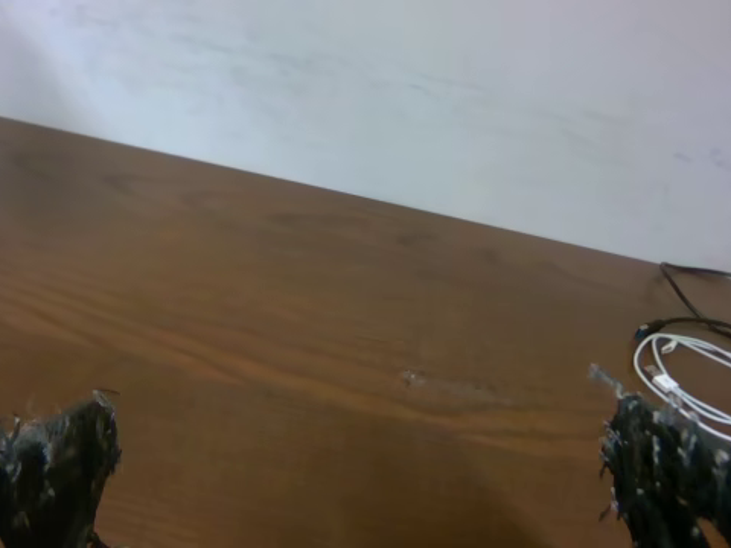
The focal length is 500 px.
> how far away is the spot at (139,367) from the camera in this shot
Estimated at 0.319 m.
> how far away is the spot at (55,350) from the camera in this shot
Estimated at 0.316 m.
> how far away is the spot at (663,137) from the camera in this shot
Estimated at 0.546 m.
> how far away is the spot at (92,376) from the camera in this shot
Estimated at 0.306 m.
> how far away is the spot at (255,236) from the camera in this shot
Estimated at 0.490 m.
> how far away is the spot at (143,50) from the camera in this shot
Estimated at 0.566 m.
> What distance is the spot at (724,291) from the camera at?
Roughly 0.584 m.
